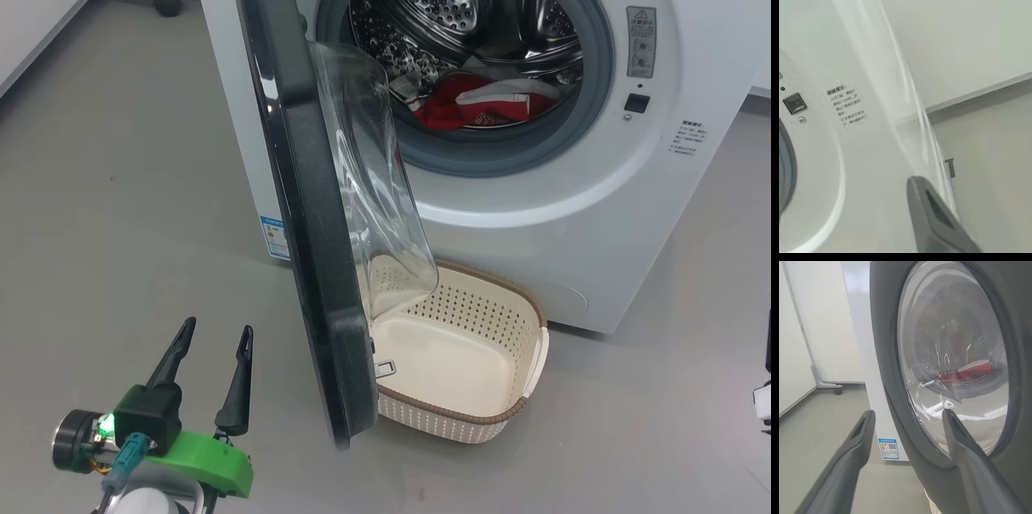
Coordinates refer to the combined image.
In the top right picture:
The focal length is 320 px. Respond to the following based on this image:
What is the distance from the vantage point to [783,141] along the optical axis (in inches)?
14.66

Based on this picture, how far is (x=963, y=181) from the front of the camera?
0.835 metres

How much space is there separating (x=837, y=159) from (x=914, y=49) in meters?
0.619

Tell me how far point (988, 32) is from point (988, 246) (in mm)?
565

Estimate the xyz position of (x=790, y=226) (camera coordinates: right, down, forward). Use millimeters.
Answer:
(-173, 149, 438)

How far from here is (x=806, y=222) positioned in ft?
1.424

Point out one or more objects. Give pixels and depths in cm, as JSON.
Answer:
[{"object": "washing machine", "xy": [833, 234], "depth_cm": 42.8}]

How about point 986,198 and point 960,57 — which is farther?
point 960,57

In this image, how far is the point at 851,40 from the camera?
316 mm

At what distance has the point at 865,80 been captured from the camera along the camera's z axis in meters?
0.332

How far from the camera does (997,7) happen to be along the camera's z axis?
91.1 centimetres

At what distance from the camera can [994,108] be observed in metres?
1.078

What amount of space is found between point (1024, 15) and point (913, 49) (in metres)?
0.282

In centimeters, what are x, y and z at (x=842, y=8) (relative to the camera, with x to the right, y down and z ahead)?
(-6.0, -11.0, 30.7)

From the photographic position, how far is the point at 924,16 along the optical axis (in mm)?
906

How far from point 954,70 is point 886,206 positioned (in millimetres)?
642

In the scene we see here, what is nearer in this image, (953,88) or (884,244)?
(884,244)

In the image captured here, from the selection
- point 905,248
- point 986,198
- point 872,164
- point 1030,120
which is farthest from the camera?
point 1030,120
